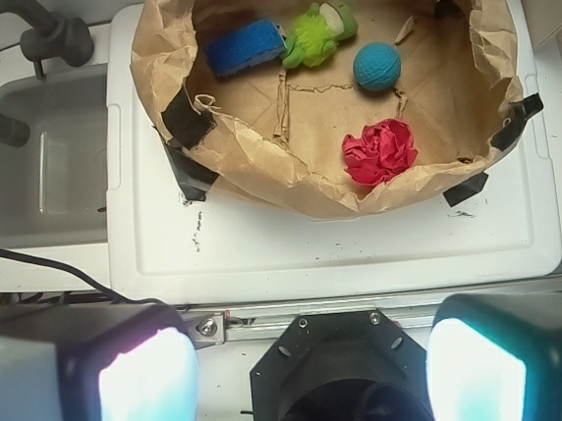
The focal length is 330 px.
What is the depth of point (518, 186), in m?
0.286
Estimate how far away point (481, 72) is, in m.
0.210
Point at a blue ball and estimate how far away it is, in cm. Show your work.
Location: (378, 61)
Edges: (376, 42), (376, 90)
Span in pixels = 90 - 42 = 48 px
Real span ~ 3.9 cm
Depth = focal length * real span / span in pixels = 330 * 3.9 / 48 = 26.8 cm
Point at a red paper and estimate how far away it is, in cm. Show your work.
Location: (383, 154)
Edges: (347, 164), (413, 139)
Span in pixels = sqrt((413 - 347)**2 + (164 - 139)**2) = 71 px
Real span ~ 5.5 cm
Depth = focal length * real span / span in pixels = 330 * 5.5 / 71 = 25.6 cm
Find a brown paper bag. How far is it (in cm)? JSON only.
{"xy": [280, 118], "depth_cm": 28.8}
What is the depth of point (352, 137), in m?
0.280
